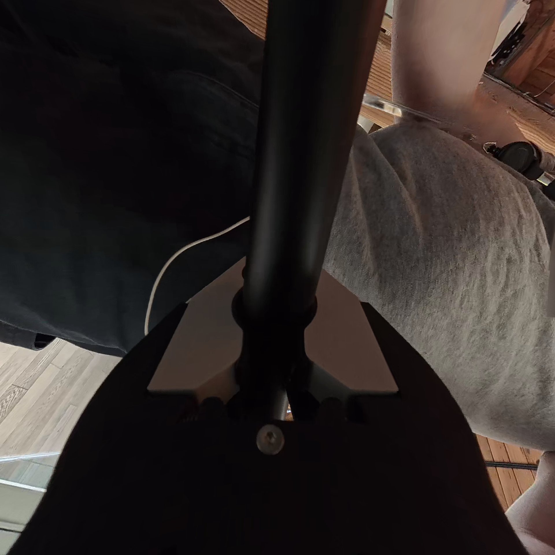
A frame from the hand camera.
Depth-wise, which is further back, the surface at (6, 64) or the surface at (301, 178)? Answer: surface at (6, 64)
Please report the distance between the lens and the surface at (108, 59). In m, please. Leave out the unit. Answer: 0.179
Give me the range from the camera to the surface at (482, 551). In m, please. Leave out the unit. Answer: 0.037
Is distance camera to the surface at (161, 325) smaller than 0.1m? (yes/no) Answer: yes
